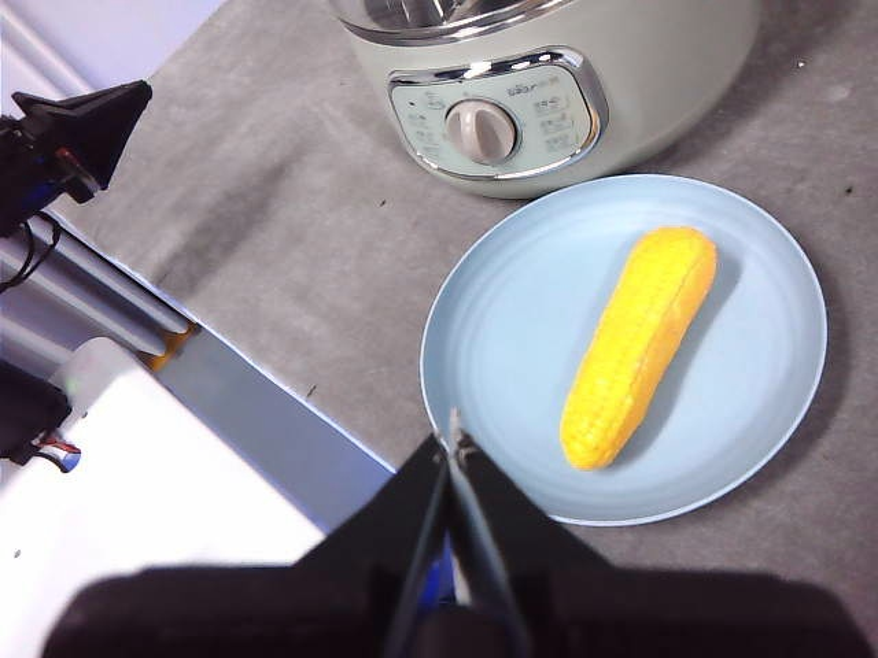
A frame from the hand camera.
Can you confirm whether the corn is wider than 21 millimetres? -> yes
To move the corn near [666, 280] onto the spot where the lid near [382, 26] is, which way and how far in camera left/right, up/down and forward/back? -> left 140 millimetres, then up 142 millimetres, then forward 45 millimetres
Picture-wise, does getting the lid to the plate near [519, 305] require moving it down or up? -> down
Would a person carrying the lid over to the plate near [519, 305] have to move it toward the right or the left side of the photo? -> right
